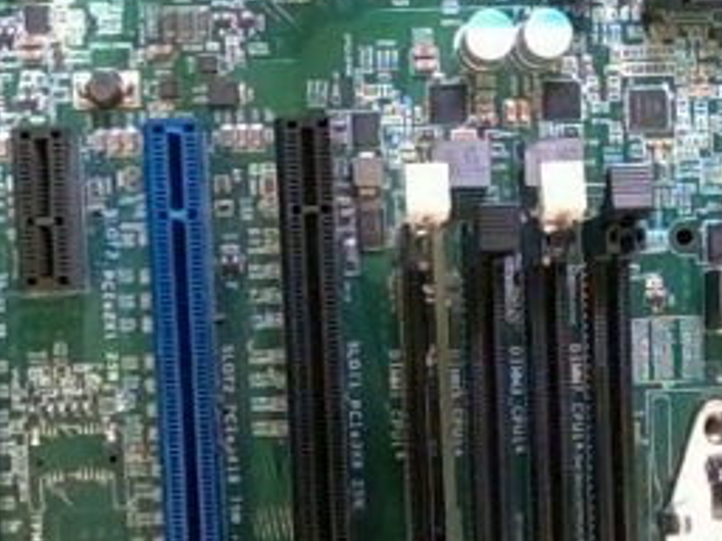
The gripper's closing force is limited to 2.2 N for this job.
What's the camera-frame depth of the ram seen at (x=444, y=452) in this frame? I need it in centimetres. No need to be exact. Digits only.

18

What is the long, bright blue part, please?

A PCIe expansion slot

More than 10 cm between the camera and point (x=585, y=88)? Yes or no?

Yes

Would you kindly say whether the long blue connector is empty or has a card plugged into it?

It is empty

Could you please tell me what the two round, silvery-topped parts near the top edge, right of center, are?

They are capacitors mounted on the circuit board.

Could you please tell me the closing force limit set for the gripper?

The gripper's closing force is limited to 2.2 N.

